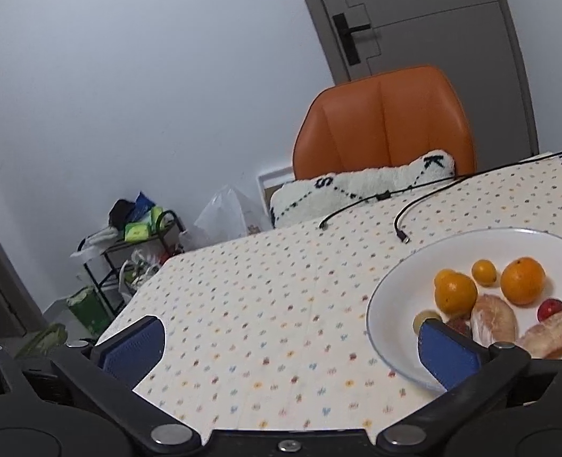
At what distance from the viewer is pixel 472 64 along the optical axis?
59.15 inches

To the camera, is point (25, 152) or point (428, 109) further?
point (25, 152)

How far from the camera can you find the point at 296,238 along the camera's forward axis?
611 mm

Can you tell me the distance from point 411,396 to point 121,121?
201.8 cm

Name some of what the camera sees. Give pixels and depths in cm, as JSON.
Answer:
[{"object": "white plate", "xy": [560, 246], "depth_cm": 29.4}, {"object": "small red fruit", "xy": [550, 309], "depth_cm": 25.5}]

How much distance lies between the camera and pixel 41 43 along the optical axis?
1.78 meters

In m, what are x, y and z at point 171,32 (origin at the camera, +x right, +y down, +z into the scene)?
(-0.527, -0.931, 1.682)

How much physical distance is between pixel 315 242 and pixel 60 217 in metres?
2.23

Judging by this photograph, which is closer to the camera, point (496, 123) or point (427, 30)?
point (427, 30)

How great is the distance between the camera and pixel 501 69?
1478 millimetres

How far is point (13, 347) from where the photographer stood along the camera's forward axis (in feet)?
7.89

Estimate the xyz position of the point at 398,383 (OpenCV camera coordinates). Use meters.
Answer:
(0.092, 0.123, 0.289)

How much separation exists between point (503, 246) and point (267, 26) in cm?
158.2

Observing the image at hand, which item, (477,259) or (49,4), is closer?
(477,259)

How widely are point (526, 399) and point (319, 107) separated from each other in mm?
1003

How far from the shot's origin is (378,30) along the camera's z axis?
4.988ft

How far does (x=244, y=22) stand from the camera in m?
1.61

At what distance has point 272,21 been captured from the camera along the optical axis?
1594 mm
